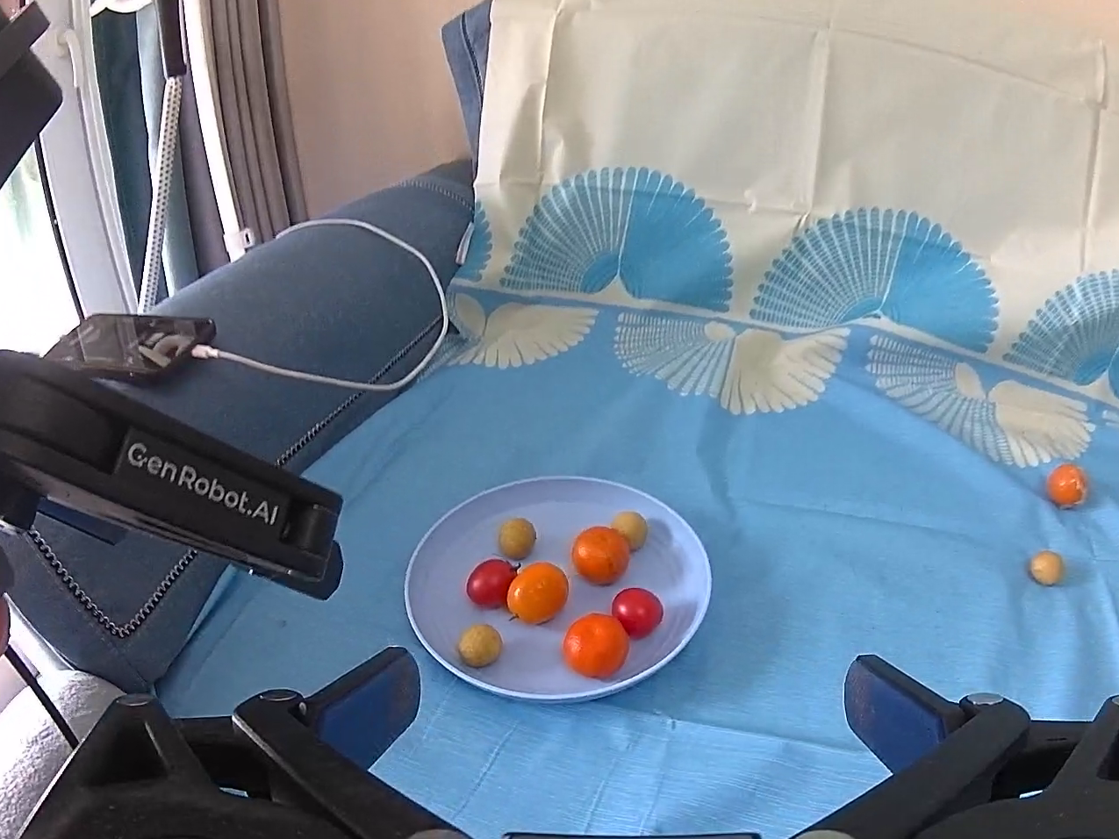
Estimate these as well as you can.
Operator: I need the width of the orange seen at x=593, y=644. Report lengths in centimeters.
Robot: 3.7
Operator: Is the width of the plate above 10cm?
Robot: Yep
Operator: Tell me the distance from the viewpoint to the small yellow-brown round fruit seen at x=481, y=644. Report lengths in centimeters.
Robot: 36.5
